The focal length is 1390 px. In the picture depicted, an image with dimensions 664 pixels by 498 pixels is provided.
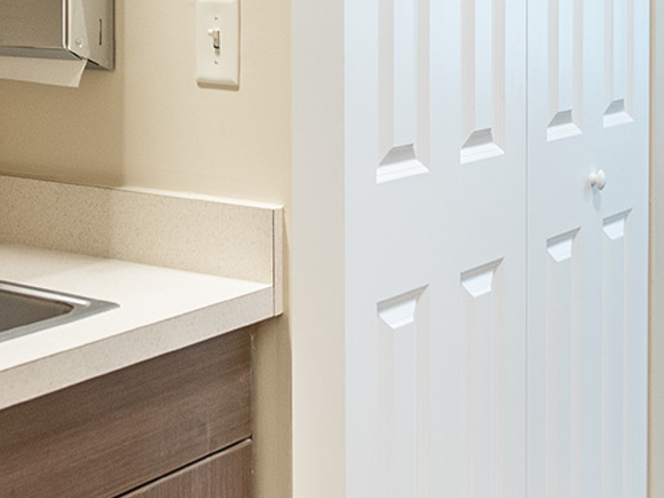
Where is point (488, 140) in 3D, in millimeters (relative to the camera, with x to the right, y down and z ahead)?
(240, -168, 2165)

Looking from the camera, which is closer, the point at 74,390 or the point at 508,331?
the point at 74,390

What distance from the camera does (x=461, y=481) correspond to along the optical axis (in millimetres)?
2157

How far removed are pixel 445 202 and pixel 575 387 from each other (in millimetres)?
598

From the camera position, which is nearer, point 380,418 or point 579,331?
point 380,418

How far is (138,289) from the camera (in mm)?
1769

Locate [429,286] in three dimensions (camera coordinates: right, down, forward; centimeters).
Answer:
(14, 5, 203)

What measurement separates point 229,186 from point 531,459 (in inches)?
32.5

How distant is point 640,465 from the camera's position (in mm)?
2791

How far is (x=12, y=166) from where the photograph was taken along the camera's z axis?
2092 mm

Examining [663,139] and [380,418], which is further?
[663,139]

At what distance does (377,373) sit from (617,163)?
864 mm

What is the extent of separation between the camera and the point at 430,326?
204 centimetres

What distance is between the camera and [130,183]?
1940 millimetres

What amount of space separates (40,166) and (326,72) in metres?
0.52

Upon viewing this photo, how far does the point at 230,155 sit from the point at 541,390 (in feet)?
2.67

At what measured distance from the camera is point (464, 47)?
2070mm

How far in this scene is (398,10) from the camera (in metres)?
1.91

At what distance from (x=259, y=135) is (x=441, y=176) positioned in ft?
1.19

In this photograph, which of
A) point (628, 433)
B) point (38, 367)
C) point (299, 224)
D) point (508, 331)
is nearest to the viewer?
point (38, 367)

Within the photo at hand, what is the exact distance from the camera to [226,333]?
5.75 ft

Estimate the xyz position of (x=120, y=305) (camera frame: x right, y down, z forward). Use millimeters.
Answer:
(-255, 67, 1680)

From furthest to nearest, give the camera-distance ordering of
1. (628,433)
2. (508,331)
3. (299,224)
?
1. (628,433)
2. (508,331)
3. (299,224)
